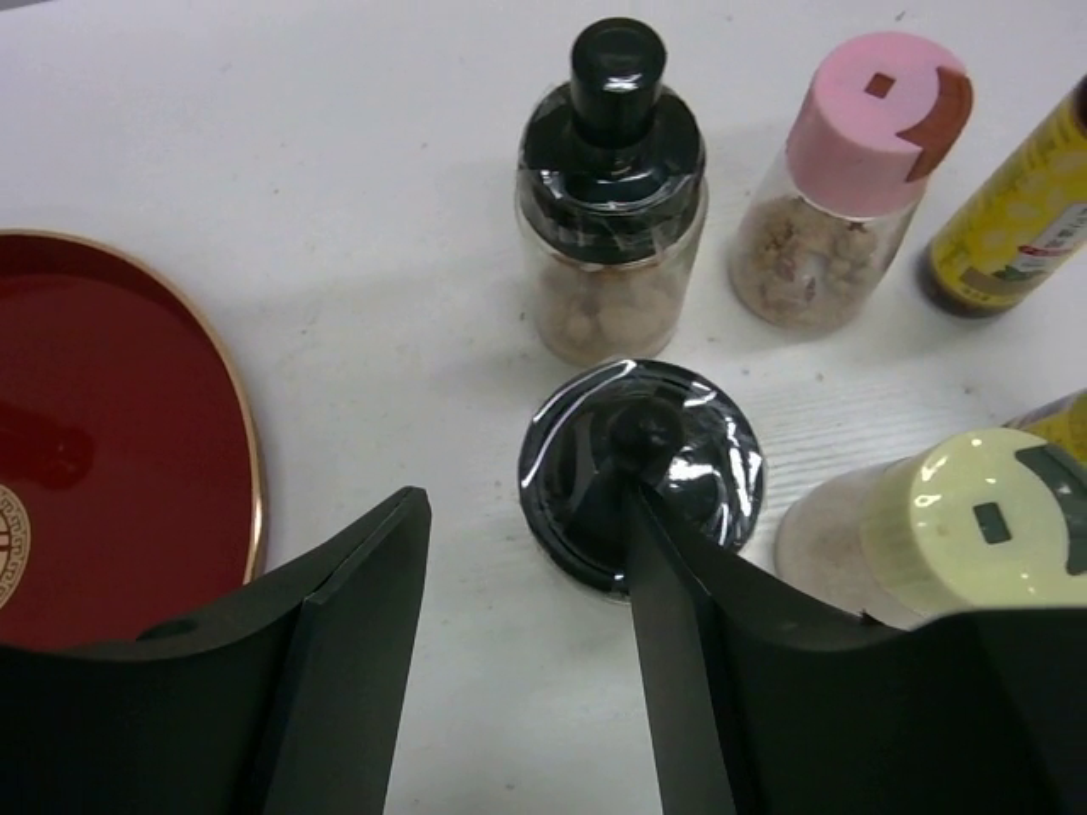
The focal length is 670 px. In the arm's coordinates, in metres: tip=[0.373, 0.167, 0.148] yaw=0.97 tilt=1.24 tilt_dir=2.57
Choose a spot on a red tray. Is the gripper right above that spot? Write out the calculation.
Red tray: pixel (129, 471)
Where the gripper would land: (534, 516)
Error right in the picture ≈ -0.195 m
Error up in the picture ≈ 0.049 m
Picture right, in the arm's axes = (cos(yaw), sin(yaw)) = (cos(0.97), sin(0.97)) = (0.565, 0.825)
Picture up, in the arm's axes = (-sin(yaw), cos(yaw)) = (-0.825, 0.565)
Move = error right × picture right + error up × picture up = -0.195 × (0.565, 0.825) + 0.049 × (-0.825, 0.565) = (-0.151, -0.133) m
Goal = tip + move = (0.373, 0.167) + (-0.151, -0.133) = (0.222, 0.034) m
Length of the move = √((-0.151)² + (-0.133)²) = 0.201 m
Lined up (within 0.02 m)? 0.201 ≥ 0.02, so no
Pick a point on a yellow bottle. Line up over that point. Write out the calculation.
Yellow bottle: pixel (1021, 224)
Where the gripper would land: (534, 516)
Error right in the picture ≈ 0.166 m
Error up in the picture ≈ 0.106 m
Picture right, in the arm's axes = (cos(yaw), sin(yaw)) = (cos(0.97), sin(0.97)) = (0.565, 0.825)
Picture up, in the arm's axes = (-sin(yaw), cos(yaw)) = (-0.825, 0.565)
Move = error right × picture right + error up × picture up = 0.166 × (0.565, 0.825) + 0.106 × (-0.825, 0.565) = (0.006, 0.197) m
Goal = tip + move = (0.373, 0.167) + (0.006, 0.197) = (0.379, 0.364) m
Length of the move = √(0.006² + 0.197²) = 0.197 m
Lined up before the move (within 0.02 m)? 0.197 ≥ 0.02, so no
